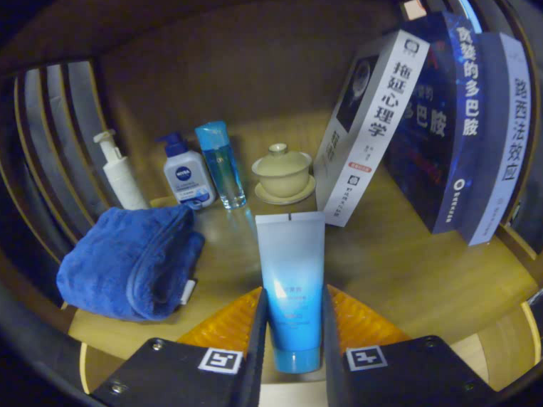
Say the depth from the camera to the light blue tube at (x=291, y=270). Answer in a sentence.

I'd say 125 millimeters.

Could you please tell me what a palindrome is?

A palindrome is a word or phrase that reads the same forwards and backwards, such as "level".

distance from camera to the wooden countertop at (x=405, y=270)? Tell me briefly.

Around 183 millimeters.

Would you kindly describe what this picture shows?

A gripper holds a white and blue tube in front of a wooden surface with a folded blue cloth, several bottles, a lidded cup on a saucer and some upright books.

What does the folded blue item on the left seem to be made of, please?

Soft, fluffy fabric

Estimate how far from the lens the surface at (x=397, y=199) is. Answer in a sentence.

I'd say 281 millimeters.

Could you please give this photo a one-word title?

Shelf

